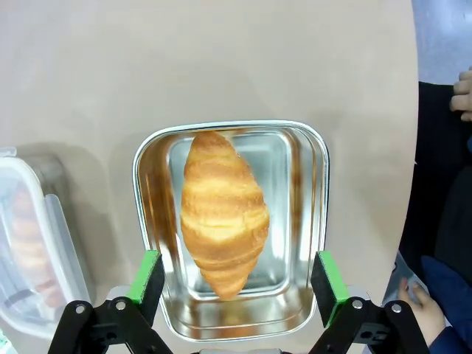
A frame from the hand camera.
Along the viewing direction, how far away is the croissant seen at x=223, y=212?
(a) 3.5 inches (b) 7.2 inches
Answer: (b) 7.2 inches
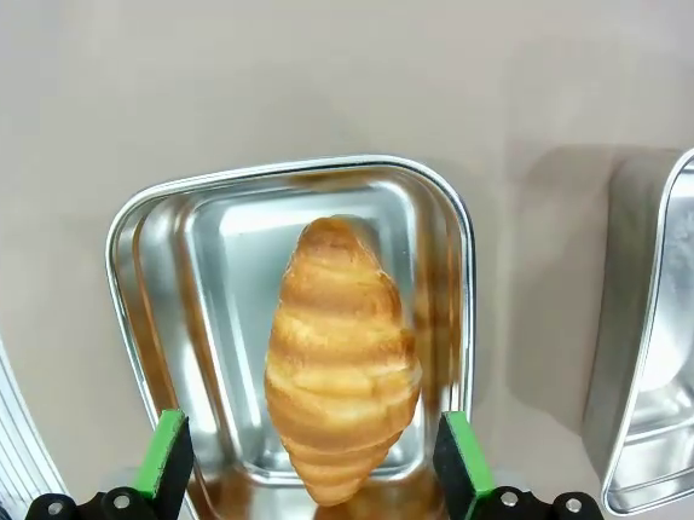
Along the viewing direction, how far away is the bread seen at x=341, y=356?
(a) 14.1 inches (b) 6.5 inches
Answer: (b) 6.5 inches
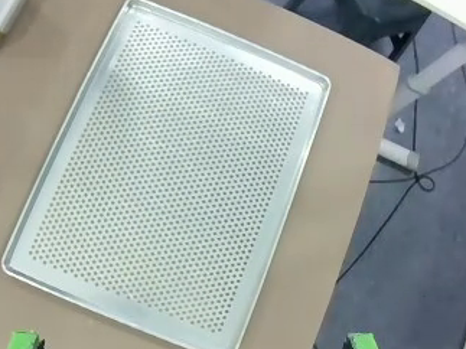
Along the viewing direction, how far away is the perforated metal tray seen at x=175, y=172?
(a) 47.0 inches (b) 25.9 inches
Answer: (b) 25.9 inches
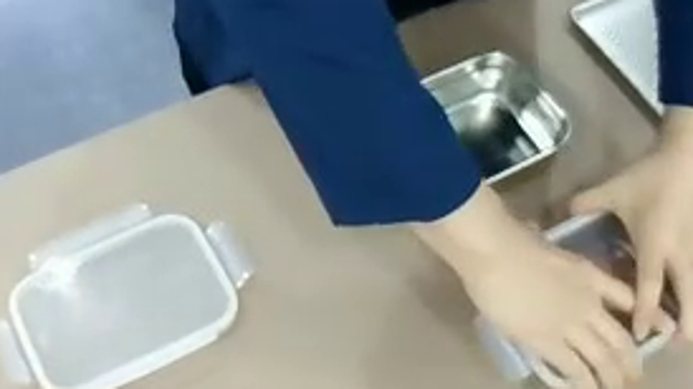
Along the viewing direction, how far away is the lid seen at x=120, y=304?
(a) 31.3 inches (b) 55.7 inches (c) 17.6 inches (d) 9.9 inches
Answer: (a) 31.3 inches
